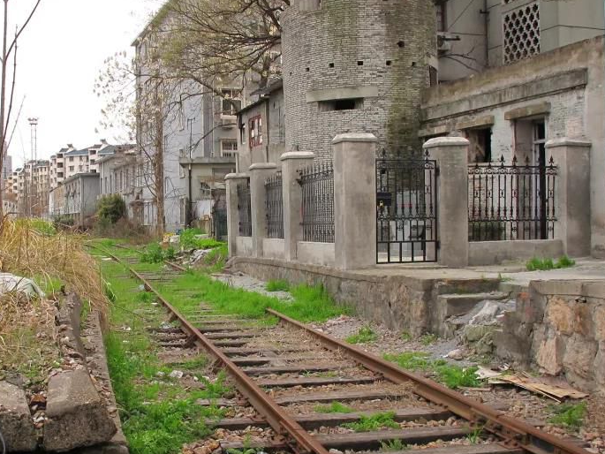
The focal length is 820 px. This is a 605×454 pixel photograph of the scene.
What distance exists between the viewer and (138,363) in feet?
28.2

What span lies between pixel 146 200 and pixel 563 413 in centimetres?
4865

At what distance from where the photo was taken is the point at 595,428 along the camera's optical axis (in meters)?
6.39

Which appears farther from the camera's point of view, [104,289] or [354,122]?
[354,122]

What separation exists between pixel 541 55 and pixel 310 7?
26.2 ft

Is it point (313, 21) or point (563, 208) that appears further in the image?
point (313, 21)

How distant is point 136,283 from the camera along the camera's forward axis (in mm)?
18747

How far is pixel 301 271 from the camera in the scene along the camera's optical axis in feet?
49.4

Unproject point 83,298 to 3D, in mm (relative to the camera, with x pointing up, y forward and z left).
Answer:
(-853, 9662, 2635)

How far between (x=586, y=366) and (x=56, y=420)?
521cm

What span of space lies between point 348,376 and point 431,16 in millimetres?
18233

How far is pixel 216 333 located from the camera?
11048 millimetres

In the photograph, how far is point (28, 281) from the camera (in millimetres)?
6871

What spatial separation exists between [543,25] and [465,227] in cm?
1548

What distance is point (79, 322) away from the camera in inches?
307

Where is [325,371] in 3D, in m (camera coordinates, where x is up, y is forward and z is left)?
(-1.51, 8.54, -0.24)

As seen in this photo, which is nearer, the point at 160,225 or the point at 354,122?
the point at 354,122

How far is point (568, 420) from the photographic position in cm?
648

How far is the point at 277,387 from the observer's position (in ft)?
25.4

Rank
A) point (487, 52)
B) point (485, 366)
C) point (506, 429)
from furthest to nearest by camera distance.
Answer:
point (487, 52) → point (485, 366) → point (506, 429)

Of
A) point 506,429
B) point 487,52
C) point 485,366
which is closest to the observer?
point 506,429

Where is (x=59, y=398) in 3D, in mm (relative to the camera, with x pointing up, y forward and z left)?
(-832, 3858, 1176)

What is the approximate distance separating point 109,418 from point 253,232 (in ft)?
49.4
